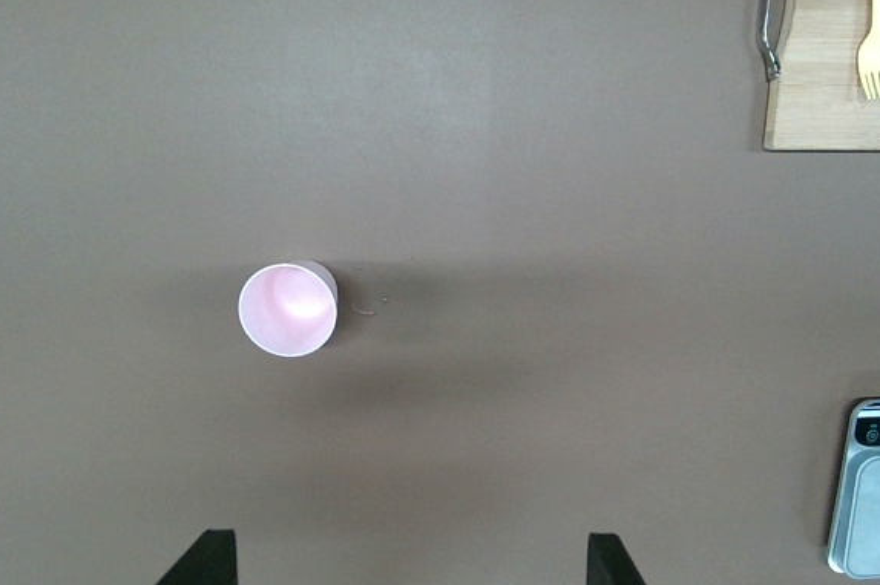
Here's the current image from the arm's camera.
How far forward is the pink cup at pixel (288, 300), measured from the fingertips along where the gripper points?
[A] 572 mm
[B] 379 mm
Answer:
B
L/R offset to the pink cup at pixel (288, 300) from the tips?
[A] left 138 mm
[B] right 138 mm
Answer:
A
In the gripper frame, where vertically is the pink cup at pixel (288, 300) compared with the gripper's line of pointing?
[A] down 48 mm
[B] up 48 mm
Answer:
B
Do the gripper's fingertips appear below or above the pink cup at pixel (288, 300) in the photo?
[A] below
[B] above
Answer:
A
